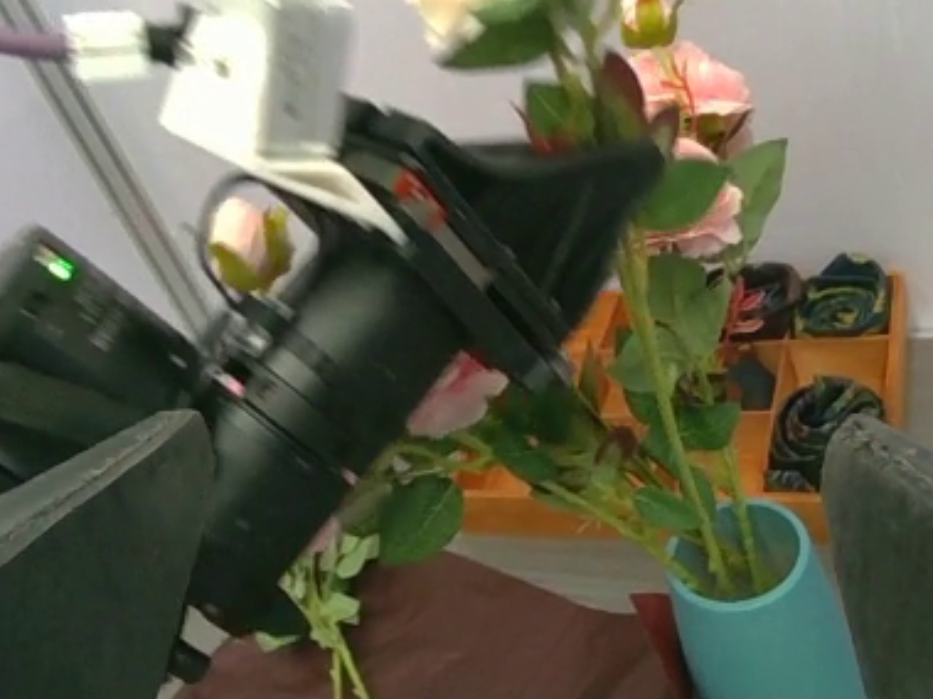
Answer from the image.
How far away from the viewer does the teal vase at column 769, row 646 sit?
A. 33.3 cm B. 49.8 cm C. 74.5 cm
B
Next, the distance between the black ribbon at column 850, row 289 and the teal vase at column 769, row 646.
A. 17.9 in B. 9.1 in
A
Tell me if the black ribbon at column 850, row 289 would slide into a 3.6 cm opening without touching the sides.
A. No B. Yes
A
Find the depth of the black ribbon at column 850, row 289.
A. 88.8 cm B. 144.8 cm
A
